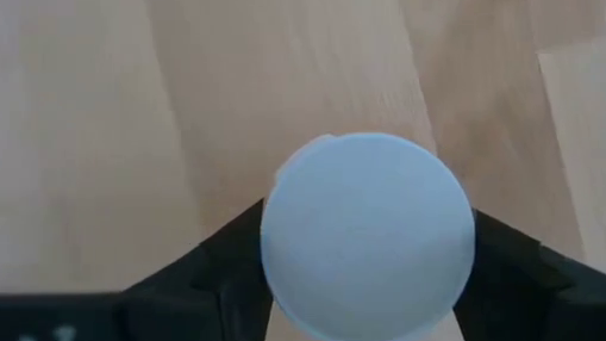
The range from the camera to pixel <522, 84> is 5.6 in.
The camera sees pixel <51, 152> at a depth of 5.8 in.
Along the camera's viewing axis, pixel <66, 100> is 5.8 in out.
